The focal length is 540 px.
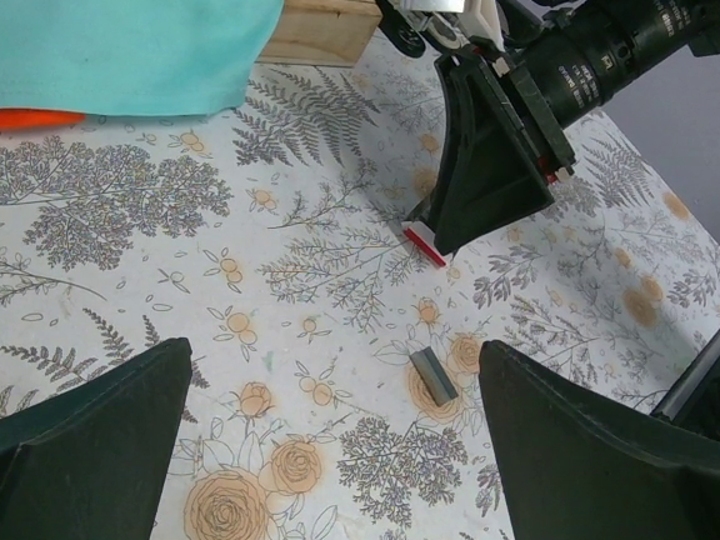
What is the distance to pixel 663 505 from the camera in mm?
66

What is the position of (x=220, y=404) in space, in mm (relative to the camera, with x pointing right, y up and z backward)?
(-70, -67, -265)

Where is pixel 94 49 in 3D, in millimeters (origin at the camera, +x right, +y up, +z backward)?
(-150, 124, -298)

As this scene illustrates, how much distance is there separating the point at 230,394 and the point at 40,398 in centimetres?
8.5

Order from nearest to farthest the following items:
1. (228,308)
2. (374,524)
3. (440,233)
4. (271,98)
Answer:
(374,524) → (228,308) → (440,233) → (271,98)

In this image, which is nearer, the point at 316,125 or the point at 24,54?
the point at 24,54

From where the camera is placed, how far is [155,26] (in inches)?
12.77

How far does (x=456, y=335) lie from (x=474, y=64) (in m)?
0.171

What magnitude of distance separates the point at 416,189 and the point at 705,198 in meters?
0.479

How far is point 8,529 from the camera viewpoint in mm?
66

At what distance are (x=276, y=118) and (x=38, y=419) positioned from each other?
338 mm

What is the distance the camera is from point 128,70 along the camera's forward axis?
1.029 ft

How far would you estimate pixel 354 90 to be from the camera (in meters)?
0.457

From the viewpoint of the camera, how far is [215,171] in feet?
1.120

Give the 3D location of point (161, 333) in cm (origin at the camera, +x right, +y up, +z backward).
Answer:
(-10.1, -3.2, -27.0)

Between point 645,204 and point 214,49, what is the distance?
487mm

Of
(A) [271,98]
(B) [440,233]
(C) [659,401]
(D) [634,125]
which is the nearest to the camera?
(B) [440,233]

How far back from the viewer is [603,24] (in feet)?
1.020

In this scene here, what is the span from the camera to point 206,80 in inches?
13.66

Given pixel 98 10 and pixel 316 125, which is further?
pixel 316 125

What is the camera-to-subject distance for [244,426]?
0.265 meters

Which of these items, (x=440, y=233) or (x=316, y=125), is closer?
(x=440, y=233)

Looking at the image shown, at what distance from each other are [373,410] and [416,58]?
0.372 m
